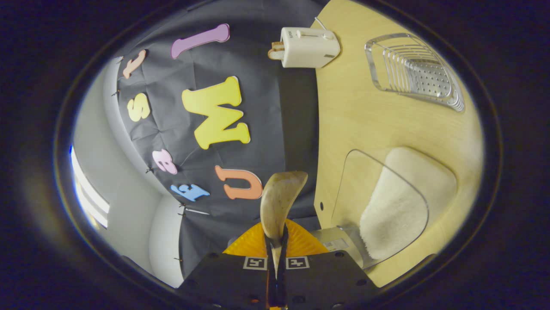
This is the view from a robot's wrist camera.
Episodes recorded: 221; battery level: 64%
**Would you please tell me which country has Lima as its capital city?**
Peru

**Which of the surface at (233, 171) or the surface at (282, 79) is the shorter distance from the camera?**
The surface at (282, 79) is the nearer one.

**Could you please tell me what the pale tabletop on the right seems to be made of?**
Light-coloured wood

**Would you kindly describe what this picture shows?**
A fisheye view shows a gripper holding a tan, wooden-looking utensil near a pale table with a white toaster, a rack and a clear tray, beside colourful letters on a black backdrop.

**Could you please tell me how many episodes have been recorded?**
221 episodes have been recorded.

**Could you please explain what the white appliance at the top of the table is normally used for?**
It looks like a toaster, which is normally used for browning slices of bread.

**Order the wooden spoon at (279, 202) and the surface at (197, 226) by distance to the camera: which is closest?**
That's the wooden spoon at (279, 202).

